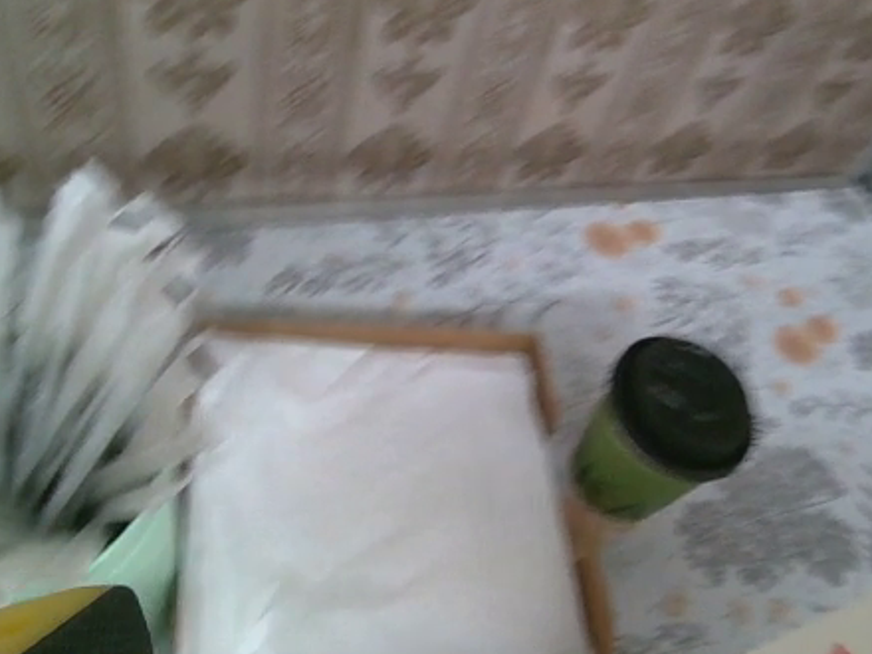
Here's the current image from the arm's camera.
Q1. From the camera's perspective, should a hand pushing the coffee at pixel <670, 427> sideways toward the gripper start on its left or right side?
A1. right

Q2. To close the sideways distance to the coffee at pixel <670, 427>, should the arm shift right or left as seen by the wrist camera?
A2. right

